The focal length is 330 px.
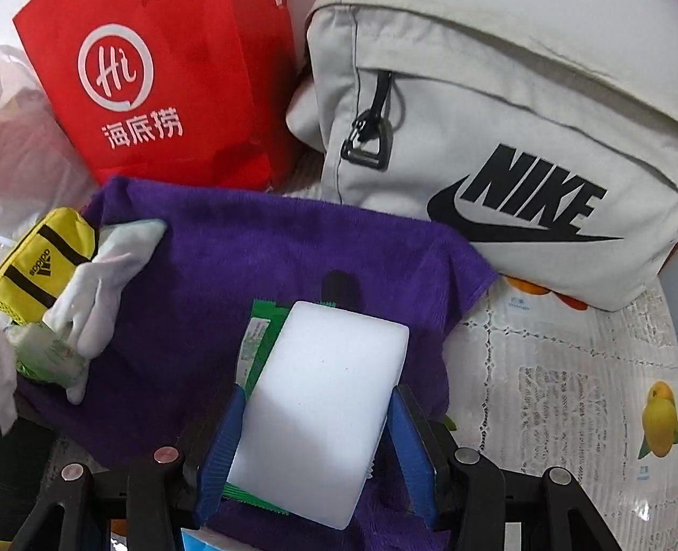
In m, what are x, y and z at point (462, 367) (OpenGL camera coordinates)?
(0.078, -0.055, -0.189)

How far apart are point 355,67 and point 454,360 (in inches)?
7.77

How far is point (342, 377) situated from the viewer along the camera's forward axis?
0.373ft

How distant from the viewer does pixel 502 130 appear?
0.16 m

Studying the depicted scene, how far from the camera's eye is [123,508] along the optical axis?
53 mm

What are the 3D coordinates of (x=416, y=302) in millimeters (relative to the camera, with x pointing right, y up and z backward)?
(47, -16, -194)

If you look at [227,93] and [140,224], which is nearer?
[227,93]

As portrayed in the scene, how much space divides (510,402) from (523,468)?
0.142 ft

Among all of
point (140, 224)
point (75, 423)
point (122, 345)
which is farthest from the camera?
point (140, 224)

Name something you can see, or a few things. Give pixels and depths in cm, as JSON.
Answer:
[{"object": "fruit-print tablecloth", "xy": [578, 371], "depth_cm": 18.1}, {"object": "white sponge block", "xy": [321, 408], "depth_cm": 10.8}, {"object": "grey Nike bag", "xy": [497, 130], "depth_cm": 16.3}, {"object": "green sachet", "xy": [257, 339], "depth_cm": 19.1}]

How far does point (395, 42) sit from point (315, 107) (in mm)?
85

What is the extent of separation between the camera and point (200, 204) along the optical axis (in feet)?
0.83

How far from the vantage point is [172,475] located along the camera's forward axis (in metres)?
0.06

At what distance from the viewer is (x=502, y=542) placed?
0.142 feet

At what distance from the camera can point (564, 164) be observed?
0.16 meters

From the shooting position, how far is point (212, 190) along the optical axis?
0.817 ft

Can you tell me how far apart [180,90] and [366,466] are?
0.876 ft

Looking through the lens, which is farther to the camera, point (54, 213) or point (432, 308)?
point (54, 213)
